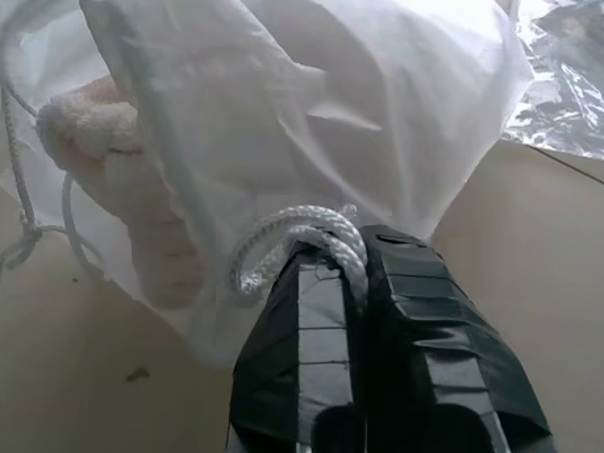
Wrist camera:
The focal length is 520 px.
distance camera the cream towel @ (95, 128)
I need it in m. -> approximately 0.124 m
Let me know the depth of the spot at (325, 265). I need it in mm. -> approximately 75 mm
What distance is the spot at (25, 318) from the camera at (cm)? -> approximately 20.7 cm
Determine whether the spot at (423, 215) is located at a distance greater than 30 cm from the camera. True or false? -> false
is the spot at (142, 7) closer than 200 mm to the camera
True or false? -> true
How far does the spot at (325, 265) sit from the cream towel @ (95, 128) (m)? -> approximately 0.079 m
